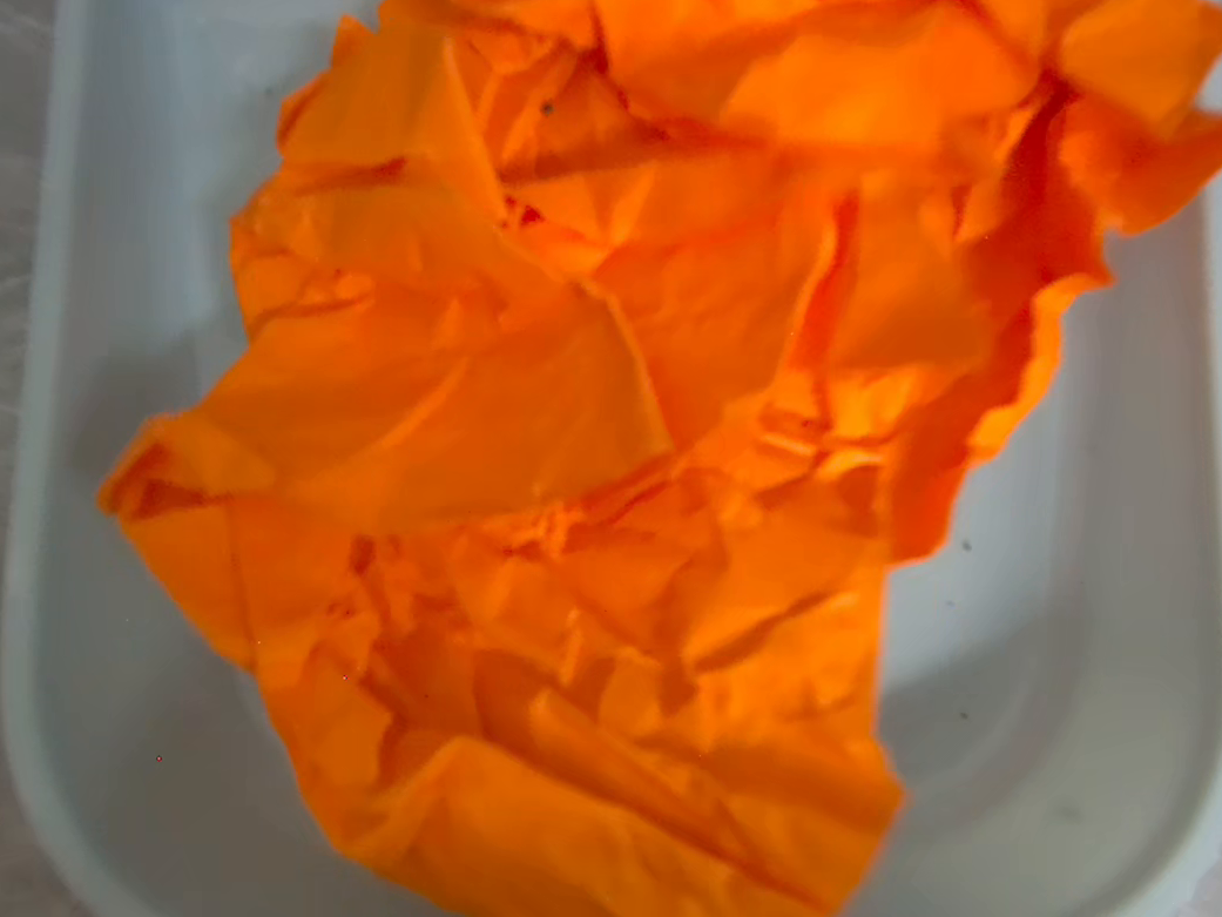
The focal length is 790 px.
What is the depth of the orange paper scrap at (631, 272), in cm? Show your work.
Real span ≈ 7.9 cm
Edges: (294, 96), (986, 457)
Apparent span = √((986 − 294)² + (457 − 96)²) = 781 px
Distance = focal length × real span / apparent span = 790 × 7.9 / 781 = 8.0 cm
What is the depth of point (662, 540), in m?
0.072
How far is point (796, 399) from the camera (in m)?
0.076
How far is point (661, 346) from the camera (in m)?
0.074
